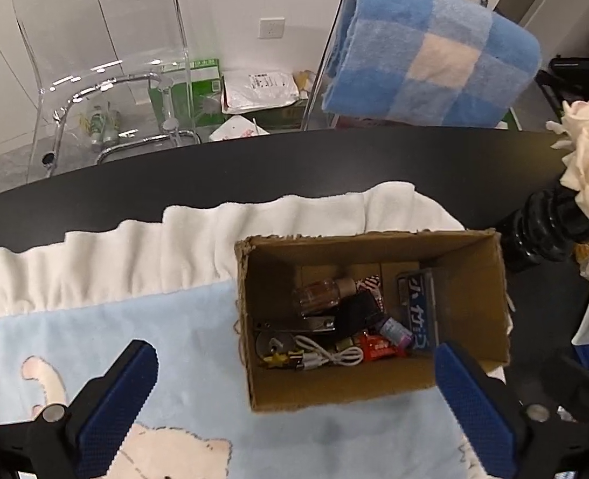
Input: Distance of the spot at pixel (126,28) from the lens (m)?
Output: 0.778 meters.
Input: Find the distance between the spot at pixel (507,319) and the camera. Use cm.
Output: 19.8 centimeters.
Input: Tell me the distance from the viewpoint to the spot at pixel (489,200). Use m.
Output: 0.392 meters.
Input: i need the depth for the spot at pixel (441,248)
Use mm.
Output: 250 millimeters.
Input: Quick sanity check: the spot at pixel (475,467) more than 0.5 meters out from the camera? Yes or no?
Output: No.
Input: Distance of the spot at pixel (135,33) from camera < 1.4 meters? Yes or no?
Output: Yes.
